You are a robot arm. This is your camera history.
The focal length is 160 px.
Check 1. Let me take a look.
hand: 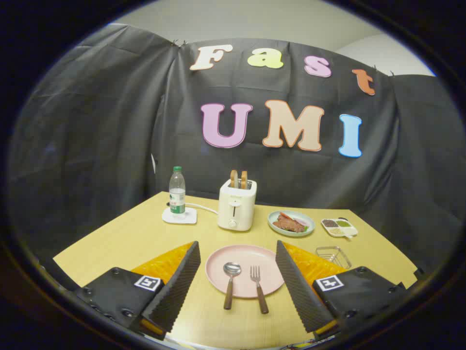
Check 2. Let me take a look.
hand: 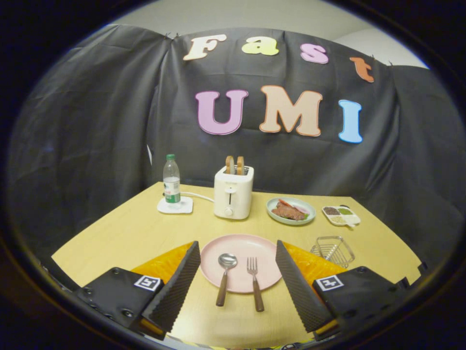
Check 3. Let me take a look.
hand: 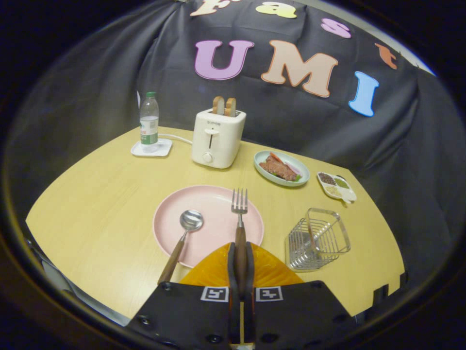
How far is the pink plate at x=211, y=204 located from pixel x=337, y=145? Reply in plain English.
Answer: Around 77.9cm, point to point.
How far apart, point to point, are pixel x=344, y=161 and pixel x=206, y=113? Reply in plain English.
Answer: I get 81.4cm.
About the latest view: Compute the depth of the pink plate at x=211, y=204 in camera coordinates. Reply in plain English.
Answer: The depth is 33.8cm.
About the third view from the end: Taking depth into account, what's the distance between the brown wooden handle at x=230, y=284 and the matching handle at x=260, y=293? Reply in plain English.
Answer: I get 7.0cm.
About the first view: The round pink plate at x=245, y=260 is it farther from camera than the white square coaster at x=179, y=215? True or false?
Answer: false
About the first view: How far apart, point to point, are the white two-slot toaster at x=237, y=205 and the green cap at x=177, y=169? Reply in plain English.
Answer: 25.4cm
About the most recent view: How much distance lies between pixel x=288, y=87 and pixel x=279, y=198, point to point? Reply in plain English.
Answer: Best guess: 61.5cm.
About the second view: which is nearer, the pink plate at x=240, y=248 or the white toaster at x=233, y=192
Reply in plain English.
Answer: It looks like the pink plate is nearer.
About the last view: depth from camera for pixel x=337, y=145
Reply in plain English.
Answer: Close to 73.0cm.
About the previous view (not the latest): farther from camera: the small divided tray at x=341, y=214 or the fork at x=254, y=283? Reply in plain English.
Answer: The small divided tray, by depth.
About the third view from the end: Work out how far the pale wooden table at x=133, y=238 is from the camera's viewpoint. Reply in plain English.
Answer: Roughly 39.7cm from the viewpoint.
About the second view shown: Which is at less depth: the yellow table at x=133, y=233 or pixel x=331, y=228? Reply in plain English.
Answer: the yellow table at x=133, y=233
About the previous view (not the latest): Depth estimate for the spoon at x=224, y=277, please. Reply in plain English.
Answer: Approximately 26.0cm.
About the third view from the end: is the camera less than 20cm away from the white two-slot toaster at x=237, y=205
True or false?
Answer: false
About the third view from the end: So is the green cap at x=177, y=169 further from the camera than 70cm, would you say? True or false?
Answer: false
